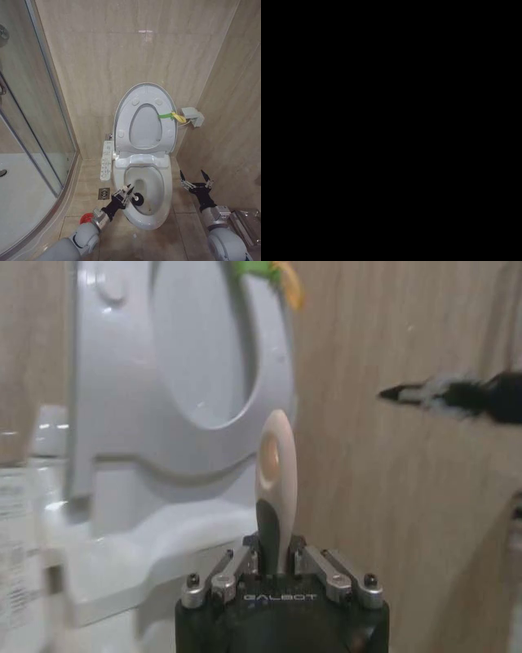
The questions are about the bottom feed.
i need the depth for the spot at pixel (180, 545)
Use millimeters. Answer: 422 mm
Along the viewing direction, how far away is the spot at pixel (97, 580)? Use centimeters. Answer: 33.4 cm
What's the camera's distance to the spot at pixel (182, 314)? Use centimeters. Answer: 45.5 cm
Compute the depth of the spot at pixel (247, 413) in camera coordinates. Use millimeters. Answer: 472 mm
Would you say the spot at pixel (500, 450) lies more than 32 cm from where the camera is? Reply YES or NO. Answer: YES
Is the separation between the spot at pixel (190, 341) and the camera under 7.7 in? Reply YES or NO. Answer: NO
